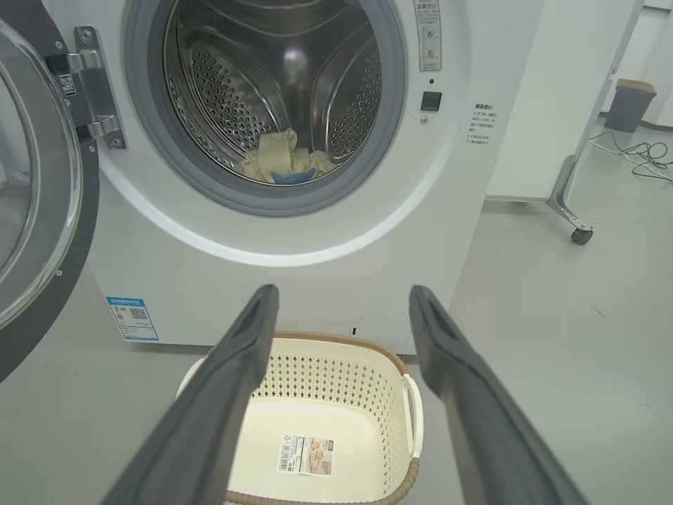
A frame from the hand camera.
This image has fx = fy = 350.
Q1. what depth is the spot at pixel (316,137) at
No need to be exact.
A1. 0.71 metres

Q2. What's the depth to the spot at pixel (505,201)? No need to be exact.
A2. 1.31 metres

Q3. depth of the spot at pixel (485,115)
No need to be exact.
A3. 0.39 metres

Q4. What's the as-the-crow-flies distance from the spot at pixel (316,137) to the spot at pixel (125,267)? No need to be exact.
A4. 0.43 metres

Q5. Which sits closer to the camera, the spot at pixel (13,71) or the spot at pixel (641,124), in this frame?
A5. the spot at pixel (13,71)

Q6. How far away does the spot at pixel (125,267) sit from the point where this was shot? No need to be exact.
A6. 0.54 metres

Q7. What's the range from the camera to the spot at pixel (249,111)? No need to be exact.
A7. 0.65 metres

